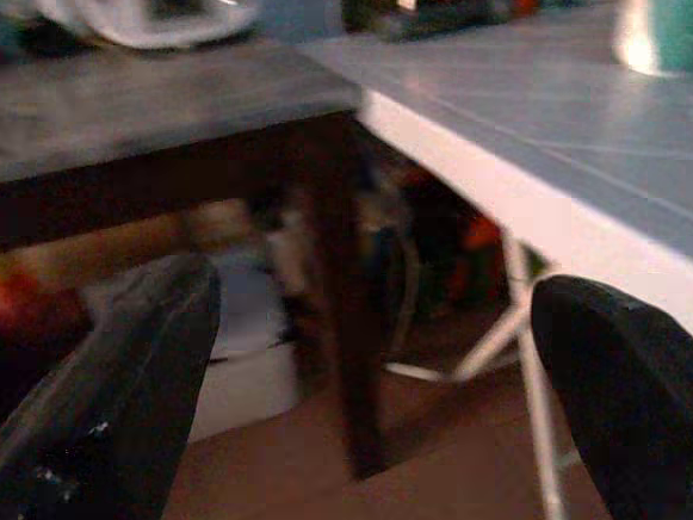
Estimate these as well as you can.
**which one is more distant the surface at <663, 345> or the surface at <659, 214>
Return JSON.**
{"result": "surface at <659, 214>"}

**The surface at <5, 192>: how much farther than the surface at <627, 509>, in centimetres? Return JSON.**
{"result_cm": 35.6}

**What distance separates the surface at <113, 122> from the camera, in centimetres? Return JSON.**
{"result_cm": 48.7}

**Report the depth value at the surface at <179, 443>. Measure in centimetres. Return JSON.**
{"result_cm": 7.8}

